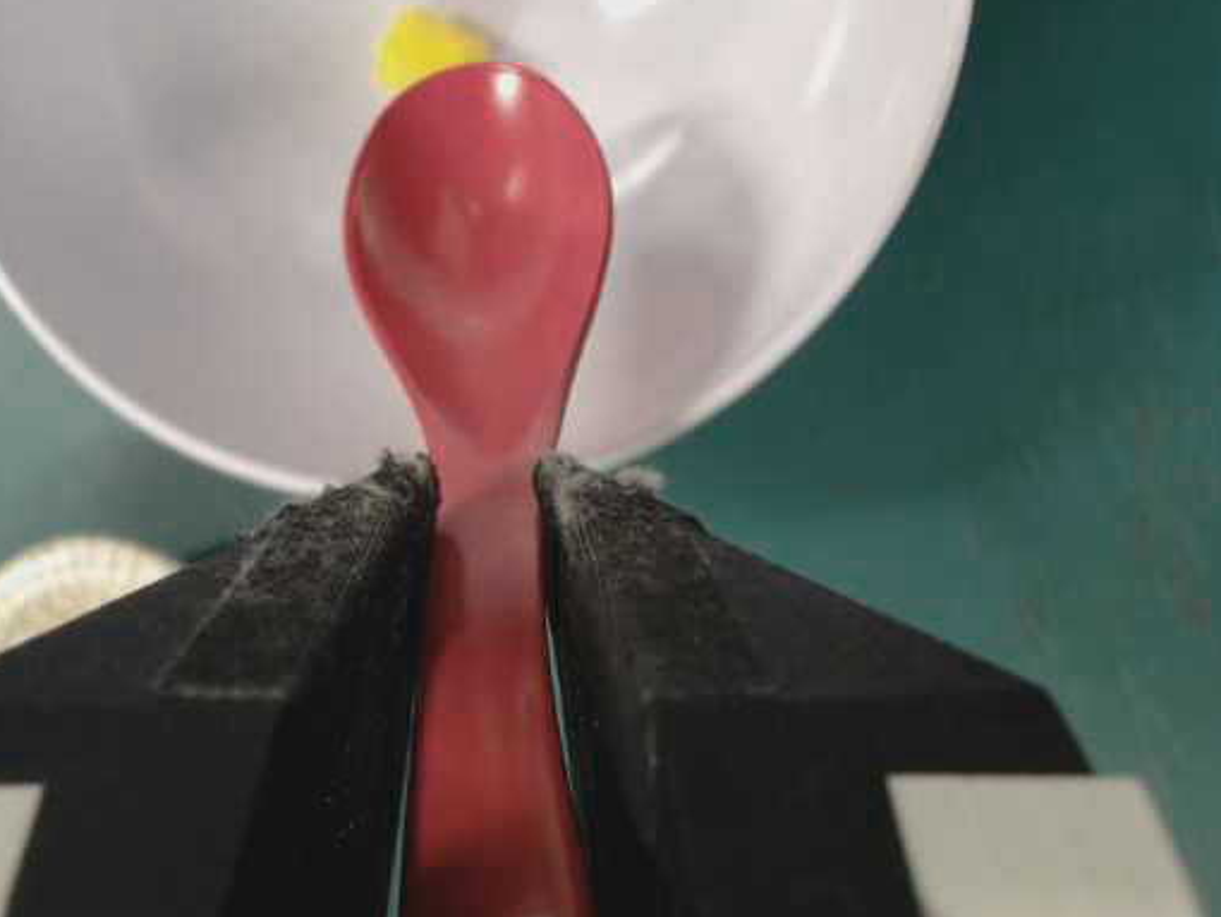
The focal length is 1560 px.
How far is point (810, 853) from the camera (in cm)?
7.5
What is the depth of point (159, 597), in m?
0.104
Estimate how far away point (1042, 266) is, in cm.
25.7
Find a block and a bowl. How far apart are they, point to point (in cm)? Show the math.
Block: pixel (432, 46), depth ≈ 24.9 cm
Bowl: pixel (116, 120), depth ≈ 25.0 cm
Difference across the image ≈ 5.2 cm
Depth difference = 25.0 − 24.9 = 0.1 cm
Total distance = √(difference across the image² + depth difference²) = √(5.2² + 0.1²) = 5.2 cm
